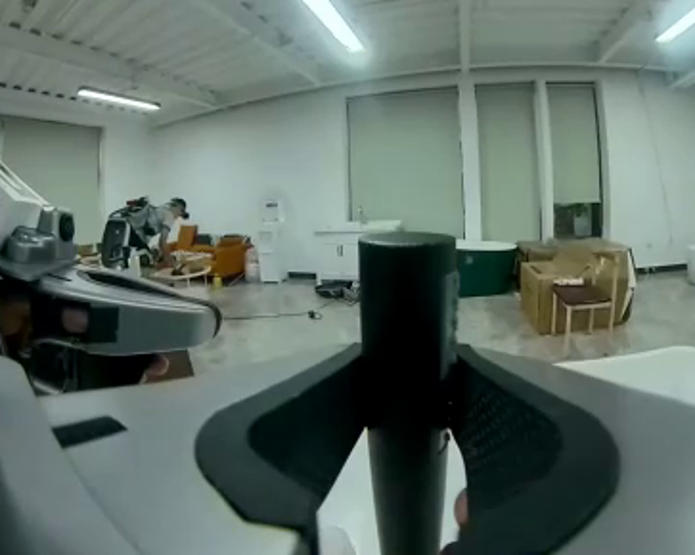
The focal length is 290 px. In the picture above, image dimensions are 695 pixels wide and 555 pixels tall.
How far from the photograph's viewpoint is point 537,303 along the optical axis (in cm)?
203.3

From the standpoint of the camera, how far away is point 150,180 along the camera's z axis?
17.549 ft

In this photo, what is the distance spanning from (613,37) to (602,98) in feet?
3.138

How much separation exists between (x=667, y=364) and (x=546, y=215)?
3.002 m

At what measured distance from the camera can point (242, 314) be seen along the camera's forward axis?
3255mm

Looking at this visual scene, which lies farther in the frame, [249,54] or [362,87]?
[362,87]

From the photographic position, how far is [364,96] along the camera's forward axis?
3530 mm

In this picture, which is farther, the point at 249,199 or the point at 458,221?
the point at 249,199

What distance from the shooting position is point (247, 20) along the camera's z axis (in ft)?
6.629

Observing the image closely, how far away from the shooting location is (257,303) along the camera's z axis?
357.2cm

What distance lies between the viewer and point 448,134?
10.789ft

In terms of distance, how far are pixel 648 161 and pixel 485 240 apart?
251.7 cm

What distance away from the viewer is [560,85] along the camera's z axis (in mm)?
2526

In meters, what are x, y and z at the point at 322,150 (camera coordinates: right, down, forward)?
(-0.409, -1.772, 3.884)

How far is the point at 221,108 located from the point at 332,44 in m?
2.397

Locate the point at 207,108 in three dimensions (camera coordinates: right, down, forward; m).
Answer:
(-2.449, -2.612, 4.193)

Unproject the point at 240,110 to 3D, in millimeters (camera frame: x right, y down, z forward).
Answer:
(-1874, -2593, 4216)

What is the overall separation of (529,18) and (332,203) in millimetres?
3376

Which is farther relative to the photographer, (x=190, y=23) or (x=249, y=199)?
(x=249, y=199)

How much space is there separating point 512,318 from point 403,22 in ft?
10.441

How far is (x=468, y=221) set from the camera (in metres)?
3.438
